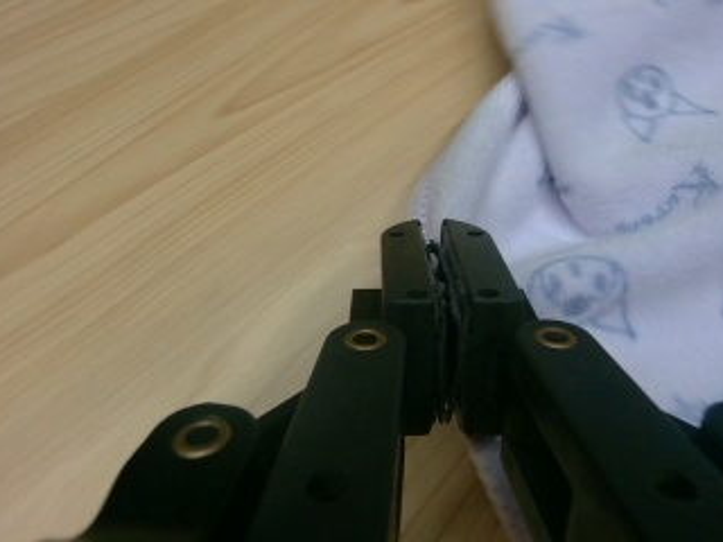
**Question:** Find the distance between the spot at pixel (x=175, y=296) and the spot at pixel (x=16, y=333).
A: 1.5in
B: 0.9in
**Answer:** A

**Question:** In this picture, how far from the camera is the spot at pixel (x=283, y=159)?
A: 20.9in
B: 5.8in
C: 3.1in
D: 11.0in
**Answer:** B

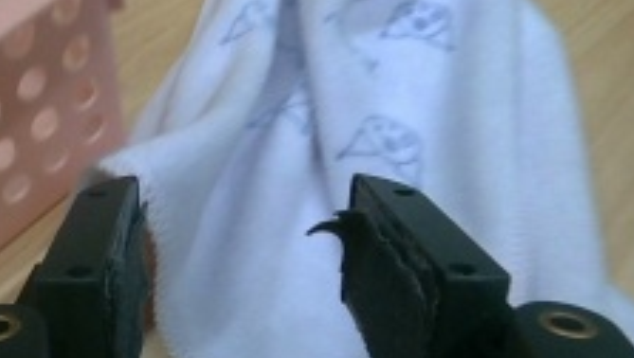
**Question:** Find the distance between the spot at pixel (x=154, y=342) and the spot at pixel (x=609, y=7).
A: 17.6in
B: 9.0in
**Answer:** B

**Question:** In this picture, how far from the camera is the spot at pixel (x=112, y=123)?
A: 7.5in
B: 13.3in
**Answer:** A

